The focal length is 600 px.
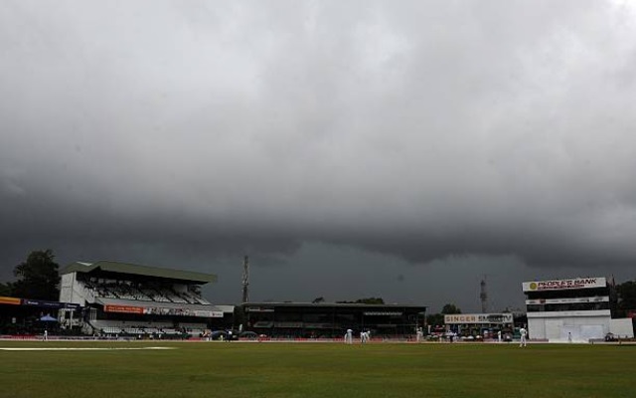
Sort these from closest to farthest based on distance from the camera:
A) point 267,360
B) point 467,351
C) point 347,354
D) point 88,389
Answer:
1. point 88,389
2. point 267,360
3. point 347,354
4. point 467,351

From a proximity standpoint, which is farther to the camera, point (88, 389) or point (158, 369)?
point (158, 369)

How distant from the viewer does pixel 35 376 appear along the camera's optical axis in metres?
15.9

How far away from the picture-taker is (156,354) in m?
30.6

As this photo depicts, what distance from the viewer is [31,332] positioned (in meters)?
77.2

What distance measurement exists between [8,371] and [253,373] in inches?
284

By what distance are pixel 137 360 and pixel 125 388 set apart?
11.9m

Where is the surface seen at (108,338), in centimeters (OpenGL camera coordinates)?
(-2532, -1690, -7231)

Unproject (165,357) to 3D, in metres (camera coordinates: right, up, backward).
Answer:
(-7.07, -7.34, -27.67)

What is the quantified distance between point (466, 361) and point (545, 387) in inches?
495

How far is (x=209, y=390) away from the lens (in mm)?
13078

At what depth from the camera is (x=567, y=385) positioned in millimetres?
14406

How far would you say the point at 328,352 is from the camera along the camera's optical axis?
120ft

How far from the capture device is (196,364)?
22594mm

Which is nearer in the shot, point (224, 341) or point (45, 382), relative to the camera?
point (45, 382)

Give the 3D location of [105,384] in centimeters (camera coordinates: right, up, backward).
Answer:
(-504, -441, -1420)

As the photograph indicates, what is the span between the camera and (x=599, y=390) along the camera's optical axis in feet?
43.5

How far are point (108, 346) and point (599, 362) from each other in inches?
1306

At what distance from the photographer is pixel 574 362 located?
24781mm

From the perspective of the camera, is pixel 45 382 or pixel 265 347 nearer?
pixel 45 382

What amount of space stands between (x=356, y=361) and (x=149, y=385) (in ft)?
42.2

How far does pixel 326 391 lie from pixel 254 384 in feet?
7.67

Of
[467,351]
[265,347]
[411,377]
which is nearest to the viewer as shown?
[411,377]
